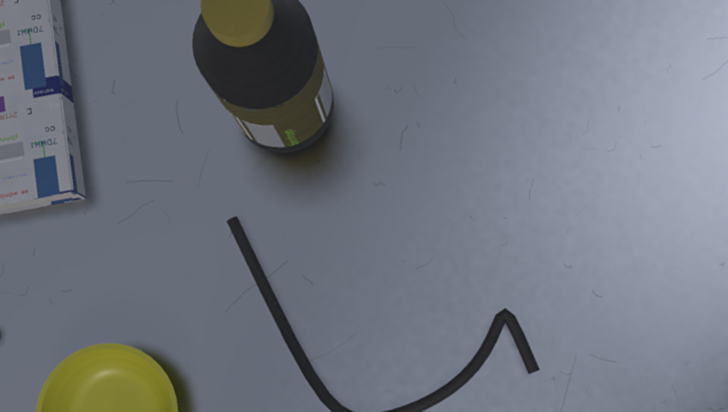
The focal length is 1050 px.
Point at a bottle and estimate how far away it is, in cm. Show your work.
Position in the image: (265, 69)
Edge pixels: (211, 87), (320, 53)
Span in the image = √((320 - 211)² + (87 - 53)²) = 114 px
Actual span ≈ 5.6 cm
Distance = focal length × actual span / span in the image = 1050 × 5.6 / 114 = 51.6 cm
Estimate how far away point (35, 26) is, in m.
0.602
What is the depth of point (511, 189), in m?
0.593
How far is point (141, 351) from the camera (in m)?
0.567
